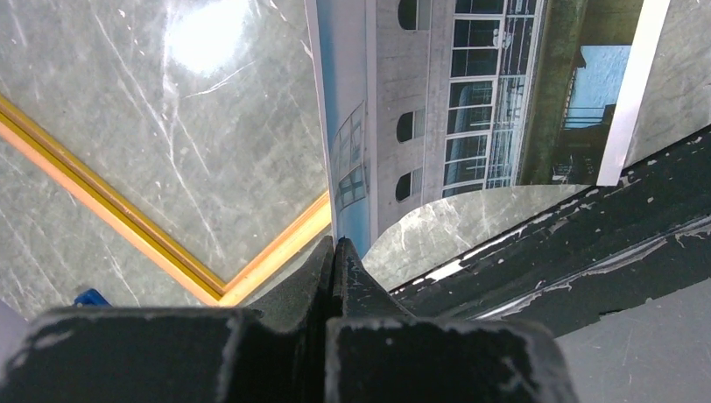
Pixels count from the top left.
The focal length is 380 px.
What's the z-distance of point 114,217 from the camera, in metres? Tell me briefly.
Along the camera's viewing axis, point 114,217 is 0.354 metres out.
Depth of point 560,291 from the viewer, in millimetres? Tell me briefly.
From the lens, point 560,291 is about 324 millimetres away.
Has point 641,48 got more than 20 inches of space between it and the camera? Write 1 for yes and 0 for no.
0
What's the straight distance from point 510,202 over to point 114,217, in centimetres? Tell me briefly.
Measured in 3D, the distance from point 510,202 to point 114,217 is 35.8 centimetres.
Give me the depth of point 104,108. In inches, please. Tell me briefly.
In camera coordinates, point 104,108 has a depth of 12.9 inches.
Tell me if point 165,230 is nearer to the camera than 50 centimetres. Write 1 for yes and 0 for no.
1
